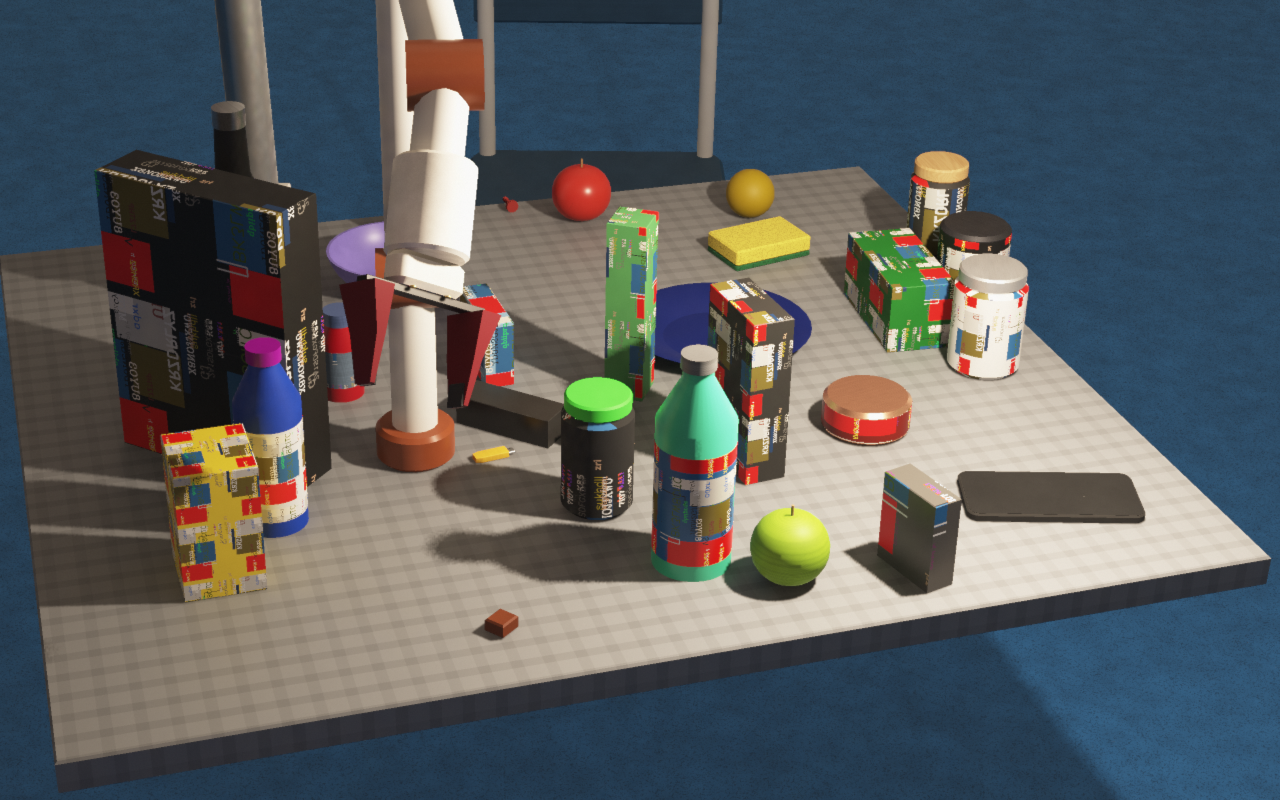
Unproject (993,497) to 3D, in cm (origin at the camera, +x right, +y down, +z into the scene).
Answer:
(31.8, 8.8, 187.1)

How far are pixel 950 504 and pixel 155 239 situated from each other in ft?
2.359

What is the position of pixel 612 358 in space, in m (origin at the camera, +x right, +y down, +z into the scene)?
(-0.027, -0.040, 2.016)

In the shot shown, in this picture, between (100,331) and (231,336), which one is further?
(100,331)

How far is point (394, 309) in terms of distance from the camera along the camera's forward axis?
6.040 ft

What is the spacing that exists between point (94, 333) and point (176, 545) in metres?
0.490

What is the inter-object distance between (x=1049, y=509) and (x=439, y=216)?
63.9 cm

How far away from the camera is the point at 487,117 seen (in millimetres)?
3588

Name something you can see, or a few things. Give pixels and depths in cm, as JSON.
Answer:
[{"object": "ball", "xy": [750, 193], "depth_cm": 239.0}, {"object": "can", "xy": [866, 410], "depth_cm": 195.2}]

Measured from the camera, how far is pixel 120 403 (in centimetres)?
191.8

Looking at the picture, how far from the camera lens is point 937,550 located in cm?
173.0

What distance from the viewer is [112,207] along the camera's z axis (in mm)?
1815

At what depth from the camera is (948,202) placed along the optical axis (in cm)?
219.8

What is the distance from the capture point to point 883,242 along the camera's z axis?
7.204ft

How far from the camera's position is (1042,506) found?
1859 mm

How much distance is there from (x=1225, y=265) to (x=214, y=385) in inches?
119.02

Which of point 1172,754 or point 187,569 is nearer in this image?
point 187,569

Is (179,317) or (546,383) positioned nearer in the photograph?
(179,317)
